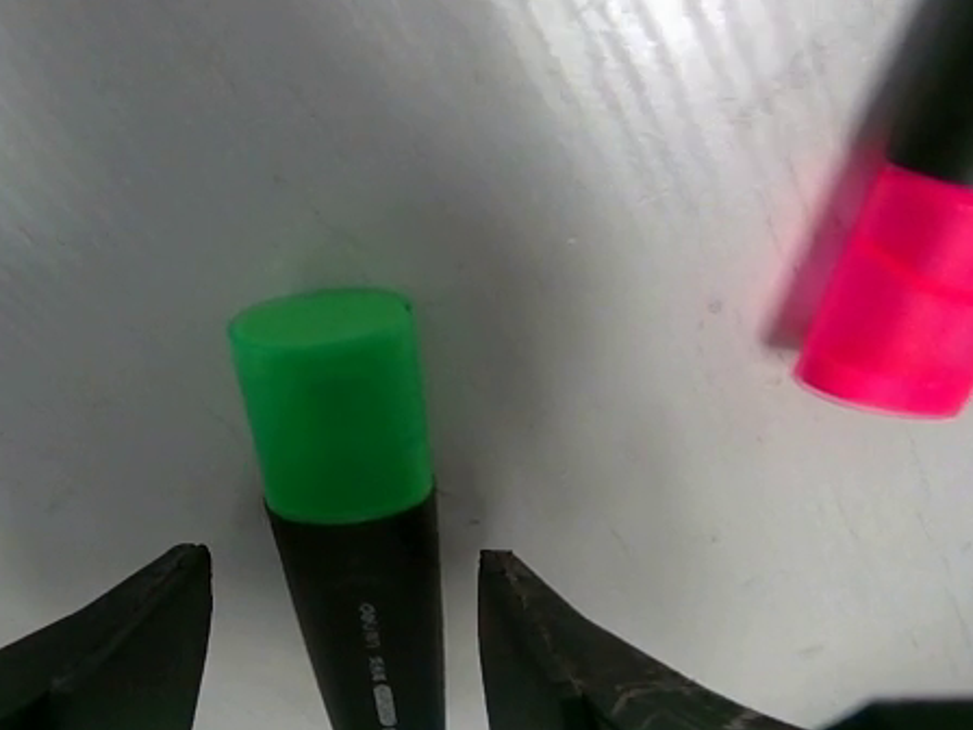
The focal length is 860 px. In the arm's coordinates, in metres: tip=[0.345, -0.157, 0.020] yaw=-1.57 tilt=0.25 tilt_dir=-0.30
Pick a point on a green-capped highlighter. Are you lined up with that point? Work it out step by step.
Green-capped highlighter: at (342, 515)
Spot straight below the gripper: (339, 567)
Error right in the picture ≈ 0.000 m
Error up in the picture ≈ 0.018 m
Picture right, in the arm's axes = (cos(yaw), sin(yaw)) = (cos(-1.57), sin(-1.57)) = (0.001, -1.000)
Picture up, in the arm's axes = (-sin(yaw), cos(yaw)) = (1.000, 0.001)
Move = error right · picture right + error up · picture up = 0.000 · (0.001, -1.000) + 0.018 · (1.000, 0.001) = (0.018, 0.000) m
Goal = tip + move = (0.345, -0.157) + (0.018, 0.000) = (0.363, -0.157) m
Distance to move = √(0.018² + 0.000²) = 0.018 m
Lined up (within 0.02 m)? 0.018 < 0.02, so yes
